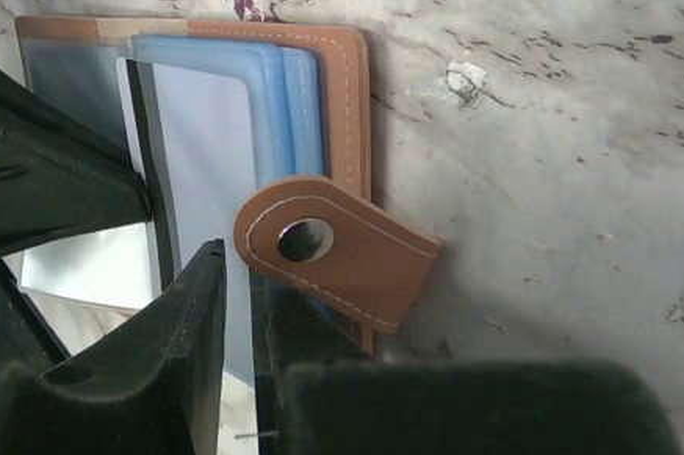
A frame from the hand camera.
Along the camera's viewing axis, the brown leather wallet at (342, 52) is one hundred twenty-one millimetres out.
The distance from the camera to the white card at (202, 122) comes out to one hundred fifty-three millimetres.
